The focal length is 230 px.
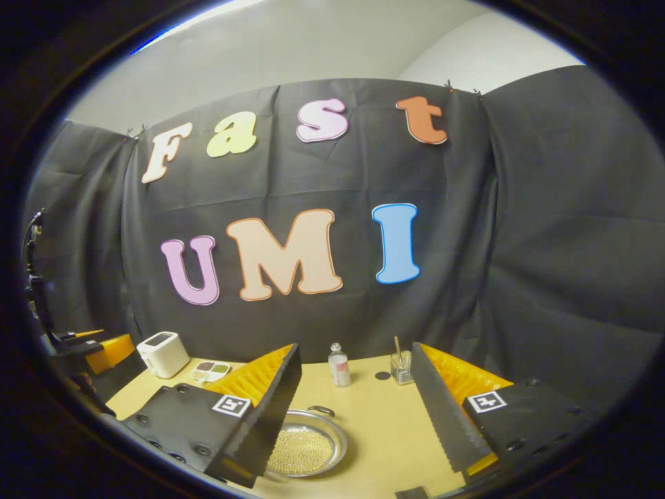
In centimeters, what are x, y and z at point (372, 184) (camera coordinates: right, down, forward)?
(14.2, -27.4, 77.5)

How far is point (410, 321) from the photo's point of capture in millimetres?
794

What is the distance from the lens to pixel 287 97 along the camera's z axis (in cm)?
74.9

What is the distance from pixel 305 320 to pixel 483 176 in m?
0.99

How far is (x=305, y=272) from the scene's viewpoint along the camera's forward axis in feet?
2.56

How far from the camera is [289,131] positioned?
75.7 centimetres

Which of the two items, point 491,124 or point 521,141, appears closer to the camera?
point 521,141

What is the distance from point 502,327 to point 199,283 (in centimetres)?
121.2

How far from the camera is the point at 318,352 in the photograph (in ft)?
2.63

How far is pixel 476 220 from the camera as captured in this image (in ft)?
2.55

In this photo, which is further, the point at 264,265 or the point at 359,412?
the point at 264,265

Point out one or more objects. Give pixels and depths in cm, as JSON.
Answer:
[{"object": "small dish", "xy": [210, 371], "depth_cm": 68.2}]

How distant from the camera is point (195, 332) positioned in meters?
0.76

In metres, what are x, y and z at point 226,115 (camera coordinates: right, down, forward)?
(-0.492, -0.673, 0.734)

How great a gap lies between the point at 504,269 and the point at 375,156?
70.9 centimetres

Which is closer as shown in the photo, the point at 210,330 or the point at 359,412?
the point at 359,412

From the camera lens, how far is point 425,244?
31.73 inches

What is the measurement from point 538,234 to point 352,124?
832 mm
